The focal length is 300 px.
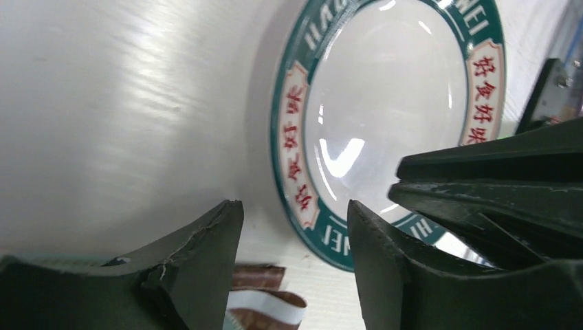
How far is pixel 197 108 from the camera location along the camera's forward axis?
0.460 feet

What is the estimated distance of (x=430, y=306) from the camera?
57 millimetres

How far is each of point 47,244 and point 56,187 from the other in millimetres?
22

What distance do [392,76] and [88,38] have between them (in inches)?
6.74

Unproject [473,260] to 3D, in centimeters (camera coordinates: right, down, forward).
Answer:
(19.8, 9.4, 34.0)

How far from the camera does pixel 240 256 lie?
0.175 meters

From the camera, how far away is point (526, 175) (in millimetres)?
95

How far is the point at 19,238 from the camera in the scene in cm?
11.2

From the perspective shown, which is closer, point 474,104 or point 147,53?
point 147,53

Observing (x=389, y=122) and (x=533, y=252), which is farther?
(x=389, y=122)

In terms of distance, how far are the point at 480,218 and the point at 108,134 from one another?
0.148 m

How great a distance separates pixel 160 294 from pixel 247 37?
119mm

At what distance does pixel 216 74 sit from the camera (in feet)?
0.459

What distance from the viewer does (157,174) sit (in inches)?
5.49

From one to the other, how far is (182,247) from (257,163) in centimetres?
8.9

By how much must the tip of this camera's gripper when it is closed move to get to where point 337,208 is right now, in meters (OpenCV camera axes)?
(0.028, 0.003, 0.051)

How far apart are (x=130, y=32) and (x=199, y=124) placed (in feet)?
0.151

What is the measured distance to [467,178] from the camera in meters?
0.108

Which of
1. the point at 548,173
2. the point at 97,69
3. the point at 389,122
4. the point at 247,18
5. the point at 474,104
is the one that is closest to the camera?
the point at 548,173

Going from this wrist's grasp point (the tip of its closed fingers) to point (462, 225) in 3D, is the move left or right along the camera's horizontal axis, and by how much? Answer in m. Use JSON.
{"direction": "right", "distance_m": 0.062}

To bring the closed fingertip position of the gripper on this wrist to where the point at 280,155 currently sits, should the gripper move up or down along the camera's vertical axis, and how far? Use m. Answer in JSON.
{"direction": "up", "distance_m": 0.029}

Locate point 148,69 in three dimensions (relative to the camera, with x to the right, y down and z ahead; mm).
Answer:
(-63, -45, 125)

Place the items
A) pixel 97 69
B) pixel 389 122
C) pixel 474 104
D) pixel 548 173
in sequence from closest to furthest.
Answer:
pixel 548 173 < pixel 97 69 < pixel 389 122 < pixel 474 104

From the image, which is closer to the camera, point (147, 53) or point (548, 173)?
point (548, 173)

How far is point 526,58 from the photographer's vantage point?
31.7cm

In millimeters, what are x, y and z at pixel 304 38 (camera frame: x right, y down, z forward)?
(4, -70, 151)

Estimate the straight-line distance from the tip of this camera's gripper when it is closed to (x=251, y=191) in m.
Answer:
0.035
